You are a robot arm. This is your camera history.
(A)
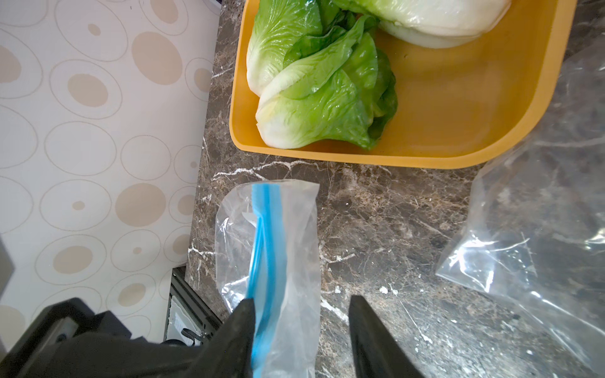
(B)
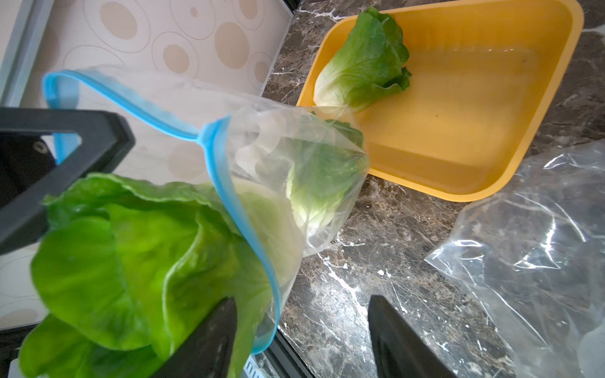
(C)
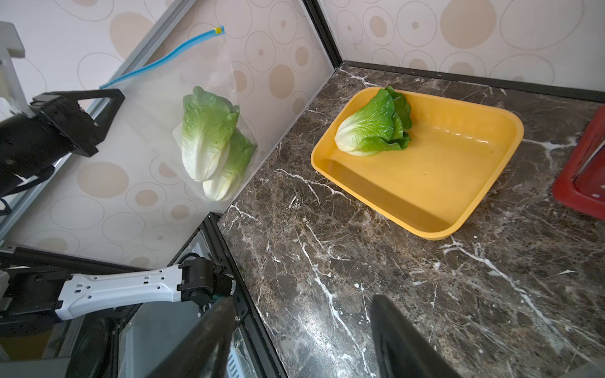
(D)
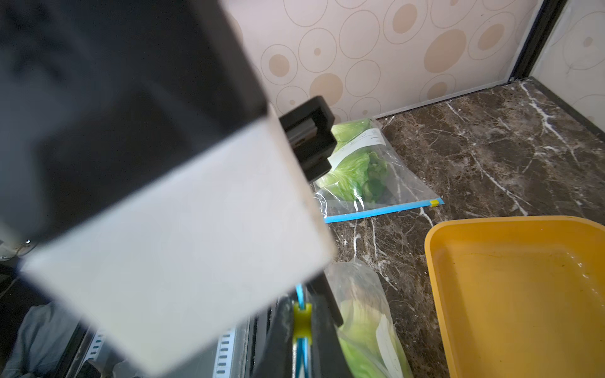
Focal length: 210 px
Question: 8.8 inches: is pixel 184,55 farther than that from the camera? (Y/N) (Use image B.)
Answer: Y

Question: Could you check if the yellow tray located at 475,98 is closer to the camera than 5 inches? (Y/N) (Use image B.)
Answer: N

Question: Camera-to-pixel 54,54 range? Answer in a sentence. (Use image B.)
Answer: The camera sees pixel 54,54 at a depth of 15.3 inches.

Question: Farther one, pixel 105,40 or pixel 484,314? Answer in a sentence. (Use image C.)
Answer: Out of pixel 105,40 and pixel 484,314, the one further from the camera is pixel 105,40.

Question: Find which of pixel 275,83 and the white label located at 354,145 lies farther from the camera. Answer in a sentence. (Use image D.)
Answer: As for pixel 275,83 and the white label located at 354,145, the farther away is pixel 275,83.

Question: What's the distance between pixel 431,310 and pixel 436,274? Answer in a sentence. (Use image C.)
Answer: Between pixel 431,310 and pixel 436,274, the distance is 2.1 inches.

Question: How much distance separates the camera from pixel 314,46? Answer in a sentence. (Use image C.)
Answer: Pixel 314,46 appears at a camera distance of 30.0 inches.

